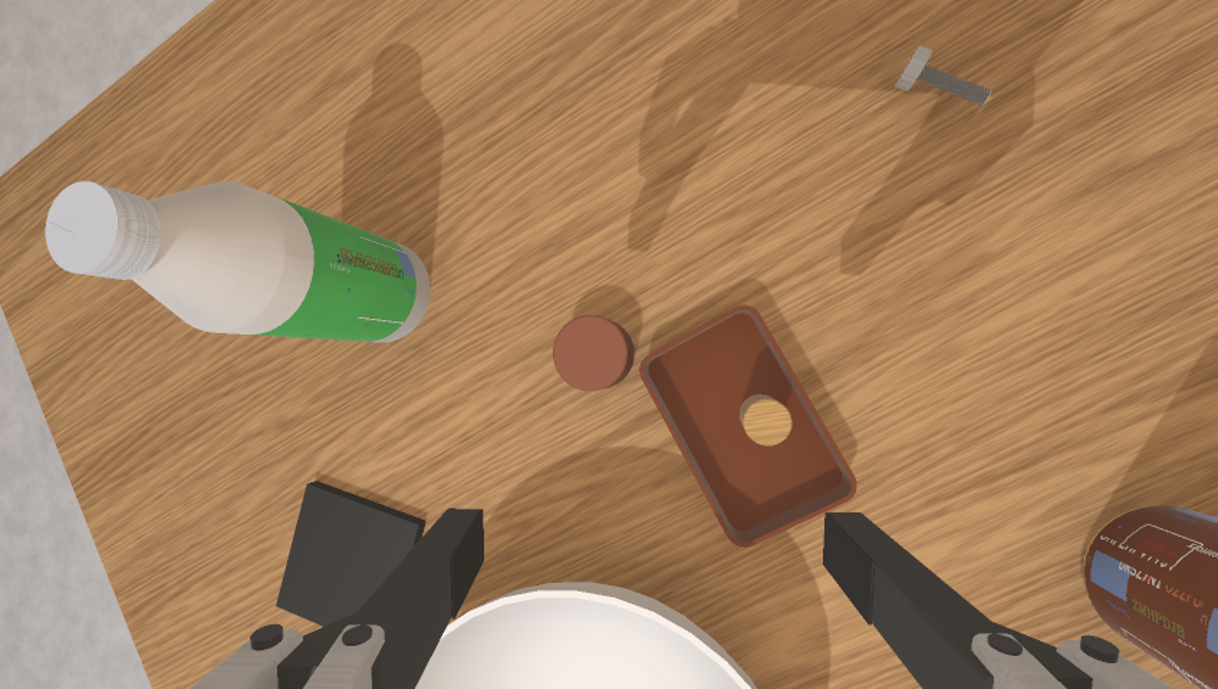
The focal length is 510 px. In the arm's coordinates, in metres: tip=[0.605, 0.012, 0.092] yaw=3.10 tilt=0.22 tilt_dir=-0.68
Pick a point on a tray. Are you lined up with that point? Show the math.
Tray: at (717, 437)
Going straight down, the gripper lands at: (682, 450)
Gap right in the image ≈ 0.019 m
Gap up in the image ≈ 0.008 m
Image right, in the arm's axes = (cos(yaw), sin(yaw)) = (cos(3.10), sin(3.10)) = (-0.999, 0.042)
Image up, in the arm's axes = (-sin(yaw), cos(yaw)) = (-0.042, -0.999)
Move = gap right × image right + gap up × image up = 0.019 × (-0.999, 0.042) + 0.008 × (-0.042, -0.999) = (-0.019, -0.007) m
Goal = tip + move = (0.605, 0.012) + (-0.019, -0.007) = (0.586, 0.005) m
Distance to move = √((-0.019)² + (-0.007)²) = 0.02025 m
Lined up (within 0.02 m)? 0.02025 ≥ 0.02, so no
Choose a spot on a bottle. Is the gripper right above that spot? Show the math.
Bottle: at (243, 261)
Going straight down, the gripper lands at: (682, 450)
Gap right in the image ≈ -0.160 m
Gap up in the image ≈ 0.084 m
Image right, in the arm's axes = (cos(yaw), sin(yaw)) = (cos(3.10), sin(3.10)) = (-0.999, 0.042)
Image up, in the arm's axes = (-sin(yaw), cos(yaw)) = (-0.042, -0.999)
Move = gap right × image right + gap up × image up = -0.160 × (-0.999, 0.042) + 0.084 × (-0.042, -0.999) = (0.156, -0.091) m
Goal = tip + move = (0.605, 0.012) + (0.156, -0.091) = (0.761, -0.079) m
Distance to move = √(0.156² + (-0.091)²) = 0.181 m
Lined up (within 0.02 m)? 0.181 ≥ 0.02, so no
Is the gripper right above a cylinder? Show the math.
Cylinder: at (764, 419)
Going straight down, the gripper lands at: (682, 450)
Gap right in the image ≈ 0.039 m
Gap up in the image ≈ 0.022 m
Image right, in the arm's axes = (cos(yaw), sin(yaw)) = (cos(3.10), sin(3.10)) = (-0.999, 0.042)
Image up, in the arm's axes = (-sin(yaw), cos(yaw)) = (-0.042, -0.999)
Move = gap right × image right + gap up × image up = 0.039 × (-0.999, 0.042) + 0.022 × (-0.042, -0.999) = (-0.040, -0.020) m
Goal = tip + move = (0.605, 0.012) + (-0.040, -0.020) = (0.565, -0.008) m
Distance to move = √((-0.040)² + (-0.020)²) = 0.045 m
Lined up (within 0.02 m)? 0.045 ≥ 0.02, so no
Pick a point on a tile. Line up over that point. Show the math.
Tile: at (342, 553)
Going straight down, the gripper lands at: (682, 450)
Gap right in the image ≈ -0.202 m
Gap up in the image ≈ -0.069 m
Image right, in the arm's axes = (cos(yaw), sin(yaw)) = (cos(3.10), sin(3.10)) = (-0.999, 0.042)
Image up, in the arm's axes = (-sin(yaw), cos(yaw)) = (-0.042, -0.999)
Move = gap right × image right + gap up × image up = -0.202 × (-0.999, 0.042) + (-0.069) × (-0.042, -0.999) = (0.205, 0.060) m
Goal = tip + move = (0.605, 0.012) + (0.205, 0.060) = (0.810, 0.072) m
Distance to move = √(0.205² + 0.060²) = 0.214 m
Lined up already (within 0.02 m)? 0.214 ≥ 0.02, so no
